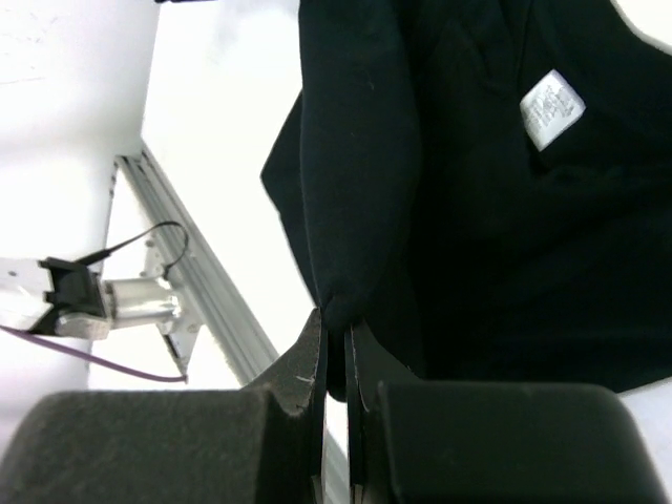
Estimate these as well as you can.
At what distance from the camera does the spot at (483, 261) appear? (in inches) Roughly 9.0 inches
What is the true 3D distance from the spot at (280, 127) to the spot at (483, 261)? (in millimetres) Roughly 234 millimetres
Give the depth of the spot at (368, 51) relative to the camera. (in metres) Roughly 0.232 metres
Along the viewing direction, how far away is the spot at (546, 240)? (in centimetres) Roughly 20.5 centimetres
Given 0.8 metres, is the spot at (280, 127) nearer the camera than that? Yes
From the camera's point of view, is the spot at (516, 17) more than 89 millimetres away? Yes
